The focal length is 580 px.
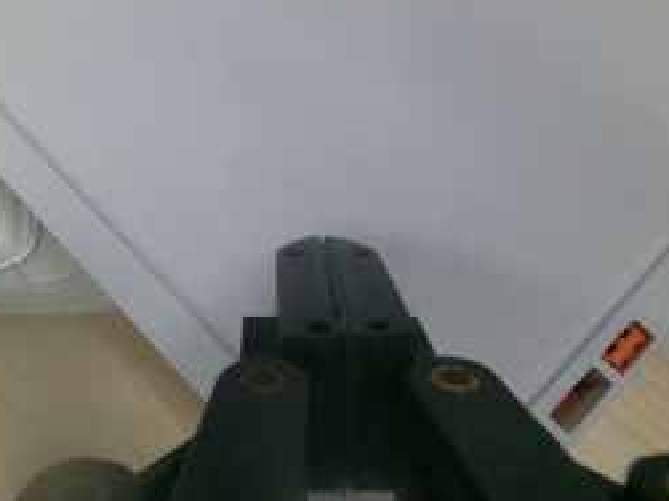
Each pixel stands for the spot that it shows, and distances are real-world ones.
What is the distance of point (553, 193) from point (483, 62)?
3.2 centimetres

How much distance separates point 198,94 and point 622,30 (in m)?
0.093

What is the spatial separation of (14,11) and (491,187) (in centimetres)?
11.2

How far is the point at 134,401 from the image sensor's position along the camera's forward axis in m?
0.267

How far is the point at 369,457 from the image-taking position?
8.1 centimetres

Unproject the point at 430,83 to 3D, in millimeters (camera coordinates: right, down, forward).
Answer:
(20, -36, 128)

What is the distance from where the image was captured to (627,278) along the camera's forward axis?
0.119 metres

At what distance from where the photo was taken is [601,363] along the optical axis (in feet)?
0.364

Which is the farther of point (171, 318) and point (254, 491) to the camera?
point (171, 318)

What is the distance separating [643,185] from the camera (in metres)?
0.124

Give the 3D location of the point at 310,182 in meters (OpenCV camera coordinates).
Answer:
(-0.005, -0.014, 0.121)

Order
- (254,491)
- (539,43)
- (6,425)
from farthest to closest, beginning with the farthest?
(6,425), (539,43), (254,491)

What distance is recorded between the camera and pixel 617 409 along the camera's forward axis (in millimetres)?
282

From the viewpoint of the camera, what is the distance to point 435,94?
12.7 cm

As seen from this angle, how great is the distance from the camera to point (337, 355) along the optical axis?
78 mm

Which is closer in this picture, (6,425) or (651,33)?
(651,33)

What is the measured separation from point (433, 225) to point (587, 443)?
20.8cm

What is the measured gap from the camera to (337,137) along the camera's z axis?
0.124 metres

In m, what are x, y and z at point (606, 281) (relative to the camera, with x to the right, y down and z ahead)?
(0.052, 0.006, 0.118)

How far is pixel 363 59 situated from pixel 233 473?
3.87 inches

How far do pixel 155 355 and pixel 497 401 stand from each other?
0.233 m

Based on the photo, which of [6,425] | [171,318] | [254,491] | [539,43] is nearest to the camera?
[254,491]

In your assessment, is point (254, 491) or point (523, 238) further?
point (523, 238)
